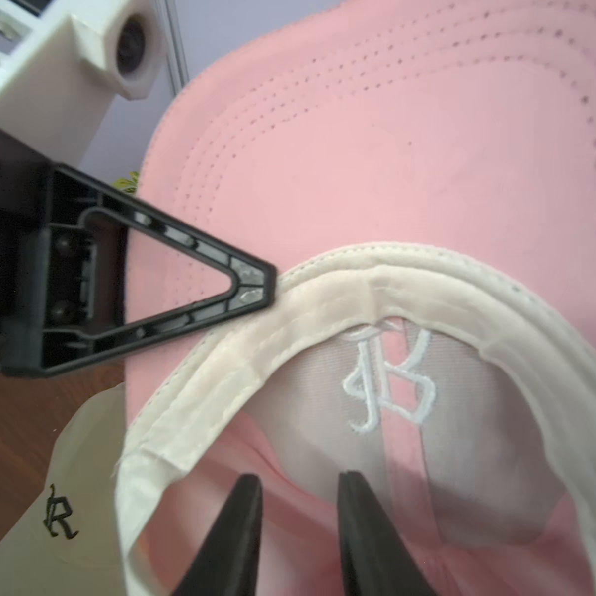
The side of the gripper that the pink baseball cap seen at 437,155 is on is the right.
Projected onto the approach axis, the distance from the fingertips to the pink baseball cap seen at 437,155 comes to 1.9 in.
